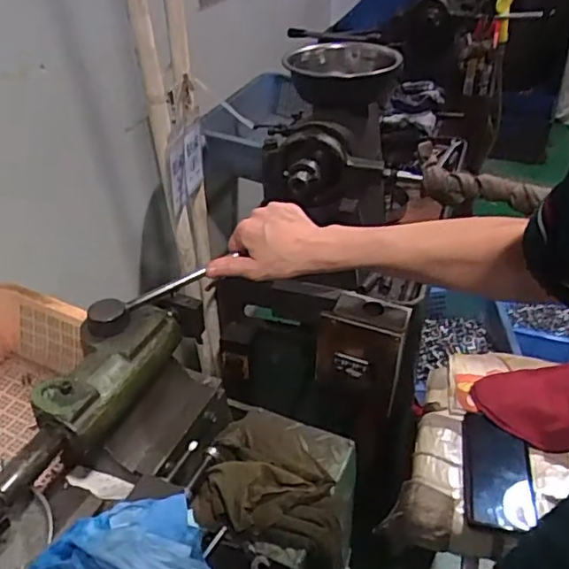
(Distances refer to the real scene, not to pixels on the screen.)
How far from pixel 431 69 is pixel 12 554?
1518mm

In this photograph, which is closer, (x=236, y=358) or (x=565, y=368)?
(x=565, y=368)

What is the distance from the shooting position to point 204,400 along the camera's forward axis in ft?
2.023

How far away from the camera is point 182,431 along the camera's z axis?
23.03 inches

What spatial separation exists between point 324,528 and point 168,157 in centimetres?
48.0

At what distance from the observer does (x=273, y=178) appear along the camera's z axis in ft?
2.876

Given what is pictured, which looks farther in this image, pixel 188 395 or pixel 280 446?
pixel 280 446

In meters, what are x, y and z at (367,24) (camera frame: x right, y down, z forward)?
(0.262, -0.820, 1.874)

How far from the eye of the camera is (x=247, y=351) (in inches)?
41.40

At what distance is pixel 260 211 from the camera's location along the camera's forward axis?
1.864ft

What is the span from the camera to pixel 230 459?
2.107ft

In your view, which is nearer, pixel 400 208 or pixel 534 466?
pixel 534 466

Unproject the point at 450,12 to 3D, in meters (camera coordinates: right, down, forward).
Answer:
(0.456, -0.745, 1.629)

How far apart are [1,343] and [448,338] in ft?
2.823

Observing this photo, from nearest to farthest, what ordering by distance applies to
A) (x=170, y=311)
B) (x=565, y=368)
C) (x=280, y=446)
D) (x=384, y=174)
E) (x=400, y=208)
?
(x=170, y=311) < (x=280, y=446) < (x=565, y=368) < (x=384, y=174) < (x=400, y=208)

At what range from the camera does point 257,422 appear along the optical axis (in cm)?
71.8

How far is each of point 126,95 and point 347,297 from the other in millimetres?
556

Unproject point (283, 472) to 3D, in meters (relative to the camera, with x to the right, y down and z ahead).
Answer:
(-0.001, 0.203, 0.639)

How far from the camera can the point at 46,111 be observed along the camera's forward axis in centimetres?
105.0

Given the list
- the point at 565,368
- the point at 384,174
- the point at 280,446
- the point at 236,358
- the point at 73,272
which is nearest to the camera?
the point at 280,446

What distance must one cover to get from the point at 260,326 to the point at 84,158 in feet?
1.622

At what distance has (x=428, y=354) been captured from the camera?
122.8 cm

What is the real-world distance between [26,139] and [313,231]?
2.502ft
